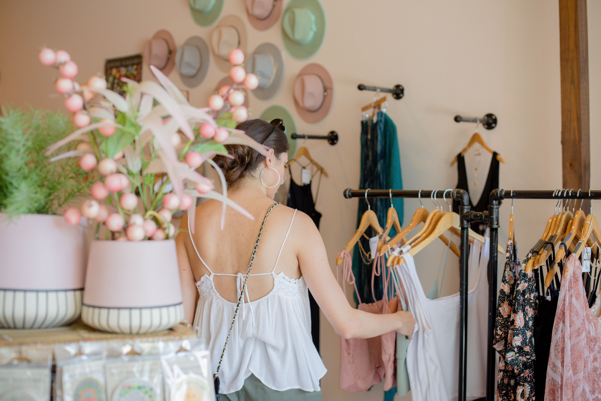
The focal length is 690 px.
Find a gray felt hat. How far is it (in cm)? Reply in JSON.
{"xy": [266, 70], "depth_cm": 428.3}
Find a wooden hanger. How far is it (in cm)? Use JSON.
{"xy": [437, 232], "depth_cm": 275.9}
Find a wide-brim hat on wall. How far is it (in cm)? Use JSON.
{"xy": [313, 92], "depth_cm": 404.3}
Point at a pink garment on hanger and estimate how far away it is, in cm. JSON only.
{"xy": [366, 351], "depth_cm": 303.1}
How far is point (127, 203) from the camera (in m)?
1.73
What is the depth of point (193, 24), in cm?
483.8
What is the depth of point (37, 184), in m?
1.77
